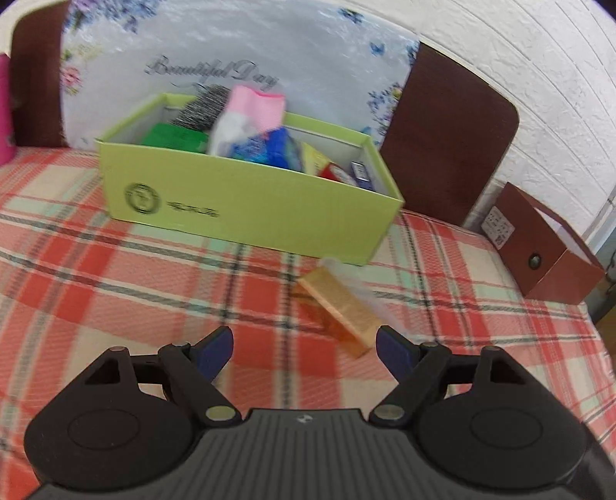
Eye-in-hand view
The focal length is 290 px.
the point at (281, 212) depth estimate:
9.6 inches
the point at (303, 83) vs the point at (323, 402) closest:
the point at (323, 402)
the point at (394, 200)-the point at (489, 313) closer to camera:
the point at (394, 200)
the point at (384, 176) camera distance:
10.9 inches
the point at (450, 95) depth (from camera):
12.0 inches
